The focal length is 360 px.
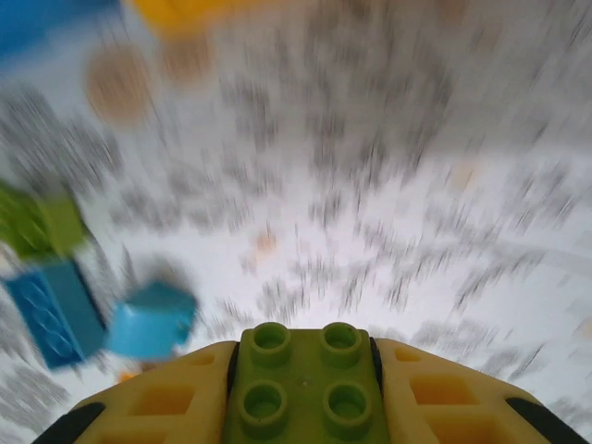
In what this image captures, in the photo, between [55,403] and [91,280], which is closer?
[91,280]

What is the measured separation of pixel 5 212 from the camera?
20.8cm

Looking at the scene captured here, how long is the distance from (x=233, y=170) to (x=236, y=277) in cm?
5.8

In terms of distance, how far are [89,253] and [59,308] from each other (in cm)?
3.4

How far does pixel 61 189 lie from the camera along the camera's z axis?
8.23 inches

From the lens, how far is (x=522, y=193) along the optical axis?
0.498 ft

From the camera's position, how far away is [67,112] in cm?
19.5

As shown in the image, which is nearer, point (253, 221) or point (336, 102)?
point (336, 102)

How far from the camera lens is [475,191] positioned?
156 millimetres

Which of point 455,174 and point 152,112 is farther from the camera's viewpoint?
point 152,112

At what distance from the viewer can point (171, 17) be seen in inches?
5.38

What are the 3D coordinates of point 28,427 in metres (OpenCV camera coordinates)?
(-0.204, 0.155, 0.270)

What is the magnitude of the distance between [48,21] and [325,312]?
181 millimetres

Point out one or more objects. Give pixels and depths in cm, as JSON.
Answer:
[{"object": "light green four-stud lego", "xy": [303, 379], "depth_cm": 7.2}]

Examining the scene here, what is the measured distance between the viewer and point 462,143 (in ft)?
0.501

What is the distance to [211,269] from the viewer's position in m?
0.197

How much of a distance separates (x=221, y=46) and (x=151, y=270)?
127 millimetres

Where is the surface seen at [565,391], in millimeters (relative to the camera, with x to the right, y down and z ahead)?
(125, 80, 167)
